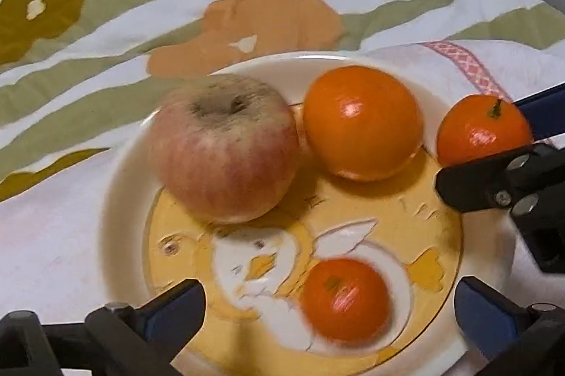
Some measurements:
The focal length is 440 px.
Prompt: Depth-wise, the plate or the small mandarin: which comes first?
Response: The small mandarin.

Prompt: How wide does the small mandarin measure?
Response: 38 millimetres.

